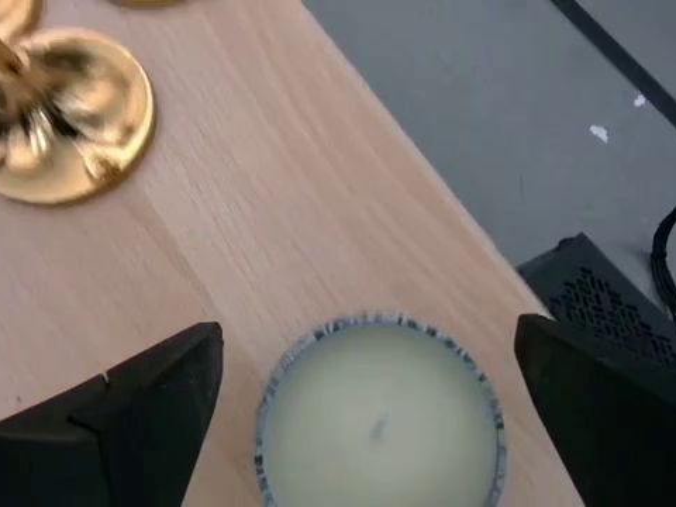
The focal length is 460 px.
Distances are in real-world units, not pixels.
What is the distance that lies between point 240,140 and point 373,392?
0.336 ft

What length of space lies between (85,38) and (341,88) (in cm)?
9.6

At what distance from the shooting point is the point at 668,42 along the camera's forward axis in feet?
4.813

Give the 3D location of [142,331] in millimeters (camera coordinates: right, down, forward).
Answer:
(-63, 25, 145)

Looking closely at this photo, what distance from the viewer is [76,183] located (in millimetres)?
152

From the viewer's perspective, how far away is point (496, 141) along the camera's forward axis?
1325 mm

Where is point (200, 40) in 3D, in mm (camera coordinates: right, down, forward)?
(-54, -83, 176)

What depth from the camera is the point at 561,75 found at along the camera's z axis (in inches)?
55.26

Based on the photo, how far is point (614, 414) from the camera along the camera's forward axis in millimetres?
76

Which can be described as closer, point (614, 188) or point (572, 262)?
point (572, 262)

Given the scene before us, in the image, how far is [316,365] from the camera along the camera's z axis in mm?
113

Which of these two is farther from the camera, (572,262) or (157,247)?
(572,262)

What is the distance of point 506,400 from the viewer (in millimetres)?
146

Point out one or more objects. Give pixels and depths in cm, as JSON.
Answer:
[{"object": "candle tin", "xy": [378, 417], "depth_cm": 11.2}]

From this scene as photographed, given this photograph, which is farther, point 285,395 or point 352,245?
point 352,245

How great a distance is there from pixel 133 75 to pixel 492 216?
3.952ft

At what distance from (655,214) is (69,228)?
1524 mm

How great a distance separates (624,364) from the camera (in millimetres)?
77
